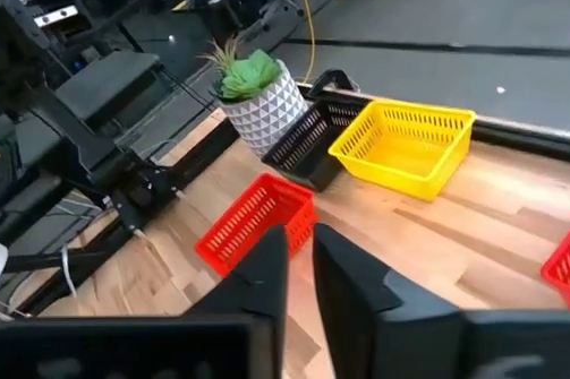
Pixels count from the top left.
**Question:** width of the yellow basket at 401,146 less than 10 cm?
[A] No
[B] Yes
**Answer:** [A] No

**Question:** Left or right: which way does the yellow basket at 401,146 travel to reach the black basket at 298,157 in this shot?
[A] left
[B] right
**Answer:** [A] left

